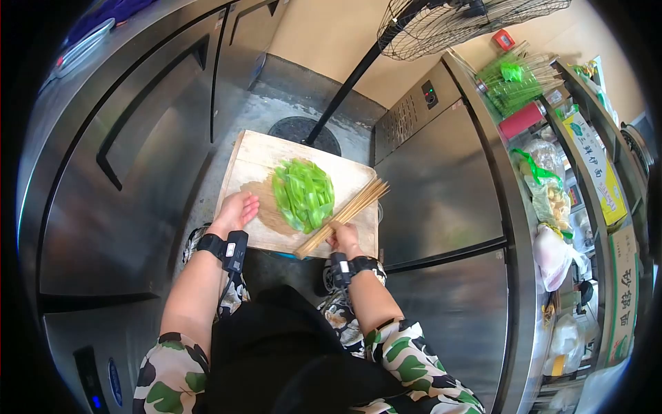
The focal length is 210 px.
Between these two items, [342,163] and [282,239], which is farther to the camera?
[342,163]

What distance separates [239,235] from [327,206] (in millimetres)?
320

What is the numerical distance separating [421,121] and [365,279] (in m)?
0.815

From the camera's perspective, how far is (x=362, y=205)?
644 millimetres

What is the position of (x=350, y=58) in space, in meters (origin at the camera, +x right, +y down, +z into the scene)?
(0.054, -0.789, 0.887)

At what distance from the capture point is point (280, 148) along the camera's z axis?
600 mm

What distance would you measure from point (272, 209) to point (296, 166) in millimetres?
144

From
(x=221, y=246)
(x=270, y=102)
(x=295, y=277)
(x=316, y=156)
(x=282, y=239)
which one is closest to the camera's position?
(x=221, y=246)

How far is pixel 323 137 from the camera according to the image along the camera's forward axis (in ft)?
3.769

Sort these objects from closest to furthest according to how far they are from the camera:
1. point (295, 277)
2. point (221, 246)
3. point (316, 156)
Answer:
1. point (221, 246)
2. point (316, 156)
3. point (295, 277)

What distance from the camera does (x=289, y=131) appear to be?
1.031 m

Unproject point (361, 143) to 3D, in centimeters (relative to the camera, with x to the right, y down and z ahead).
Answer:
(14.9, -46.9, 139.0)

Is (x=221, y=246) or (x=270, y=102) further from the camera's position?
(x=270, y=102)

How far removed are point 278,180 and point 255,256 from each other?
38.5 centimetres

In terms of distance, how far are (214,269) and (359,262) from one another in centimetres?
28.9

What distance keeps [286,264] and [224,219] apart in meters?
0.545

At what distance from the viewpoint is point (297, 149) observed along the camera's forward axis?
24.89 inches

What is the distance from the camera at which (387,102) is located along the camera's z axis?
1.179m

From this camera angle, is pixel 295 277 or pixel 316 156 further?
pixel 295 277

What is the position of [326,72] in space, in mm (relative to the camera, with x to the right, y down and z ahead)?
(-73, -780, 1002)

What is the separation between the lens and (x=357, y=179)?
717mm

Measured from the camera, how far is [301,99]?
1.175 metres

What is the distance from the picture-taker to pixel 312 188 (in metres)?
0.573
